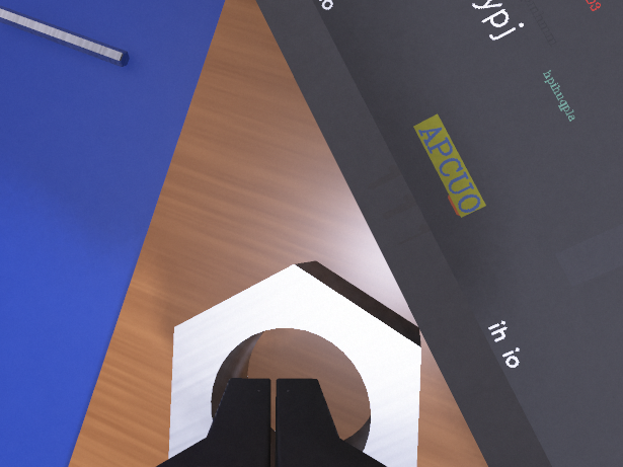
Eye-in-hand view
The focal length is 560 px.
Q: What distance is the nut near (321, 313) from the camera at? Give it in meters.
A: It's about 0.085m away.
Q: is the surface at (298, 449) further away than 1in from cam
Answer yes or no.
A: Yes
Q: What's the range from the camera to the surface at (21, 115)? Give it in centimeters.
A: Depth: 12.0cm.
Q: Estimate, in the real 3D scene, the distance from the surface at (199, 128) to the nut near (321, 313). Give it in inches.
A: About 1.9in.
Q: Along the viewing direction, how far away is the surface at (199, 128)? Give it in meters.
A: Close to 0.110m.
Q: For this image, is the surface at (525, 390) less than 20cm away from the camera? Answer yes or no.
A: Yes
